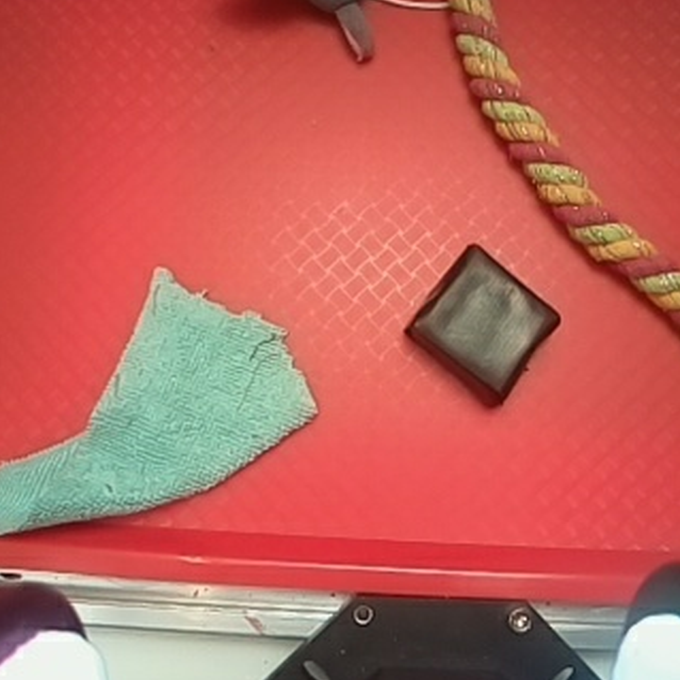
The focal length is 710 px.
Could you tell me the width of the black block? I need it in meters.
That'd be about 0.049 m.
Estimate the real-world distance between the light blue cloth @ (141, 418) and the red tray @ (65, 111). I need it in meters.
roughly 0.152 m
